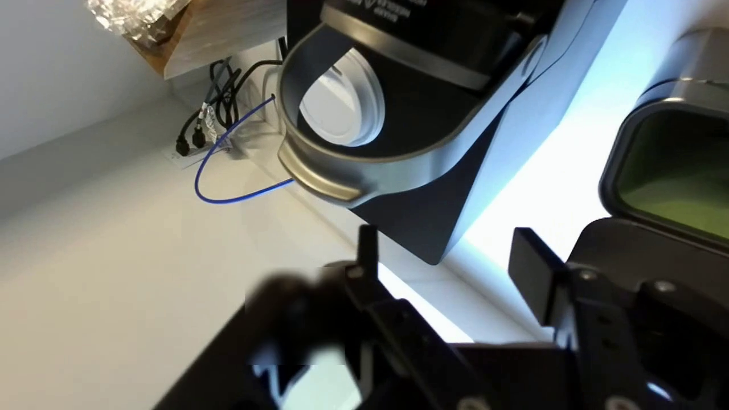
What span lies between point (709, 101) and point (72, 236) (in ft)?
3.035

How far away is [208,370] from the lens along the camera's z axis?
0.084 m

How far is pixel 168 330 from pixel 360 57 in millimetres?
606

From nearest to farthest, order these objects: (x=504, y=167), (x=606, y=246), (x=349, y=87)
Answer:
(x=349, y=87) < (x=606, y=246) < (x=504, y=167)

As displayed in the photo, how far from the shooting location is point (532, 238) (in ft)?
0.492

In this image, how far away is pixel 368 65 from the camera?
0.322m

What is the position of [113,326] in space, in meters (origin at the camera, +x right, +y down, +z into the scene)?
(-0.421, 0.198, 0.694)

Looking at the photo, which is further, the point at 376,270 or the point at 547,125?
the point at 547,125

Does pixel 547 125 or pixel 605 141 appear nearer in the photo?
pixel 547 125

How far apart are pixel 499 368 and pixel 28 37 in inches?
37.21

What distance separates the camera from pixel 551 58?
0.985ft

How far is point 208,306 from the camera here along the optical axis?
2.463 ft

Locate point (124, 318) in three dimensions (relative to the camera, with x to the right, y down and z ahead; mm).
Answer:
(-409, 188, 705)

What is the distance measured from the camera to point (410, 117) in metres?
0.325

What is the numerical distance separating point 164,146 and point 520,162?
30.83 inches

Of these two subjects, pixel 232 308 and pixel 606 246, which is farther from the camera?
pixel 232 308

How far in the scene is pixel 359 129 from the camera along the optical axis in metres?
0.339

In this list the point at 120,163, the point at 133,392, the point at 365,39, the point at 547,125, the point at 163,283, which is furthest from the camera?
the point at 120,163

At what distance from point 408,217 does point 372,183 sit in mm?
172

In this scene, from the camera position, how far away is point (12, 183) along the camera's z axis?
0.799 m

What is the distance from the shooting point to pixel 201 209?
86.4cm

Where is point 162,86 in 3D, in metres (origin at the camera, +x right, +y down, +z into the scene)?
(-0.489, -0.289, 1.002)

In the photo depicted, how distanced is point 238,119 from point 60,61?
0.336 m
